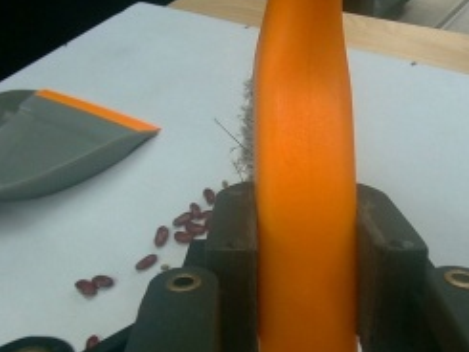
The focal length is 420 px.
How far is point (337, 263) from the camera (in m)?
0.076
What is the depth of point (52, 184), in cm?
32.1
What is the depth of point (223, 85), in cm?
39.8
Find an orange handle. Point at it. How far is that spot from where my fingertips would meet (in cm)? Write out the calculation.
Where the fingertips would meet: at (300, 246), depth ≈ 11.2 cm
Orange handle: at (303, 102), depth ≈ 7.3 cm
Forward = object depth − fingertip depth = 7.3 − 11.2 = -3.9 cm
Right of the fingertips ≈ -0.2 cm
Down from the fingertips ≈ -2.8 cm
Straight-line distance = √(forward² + right² + down²) = √((-3.9)² + (-0.2)² + (-2.8)²) = 4.8 cm
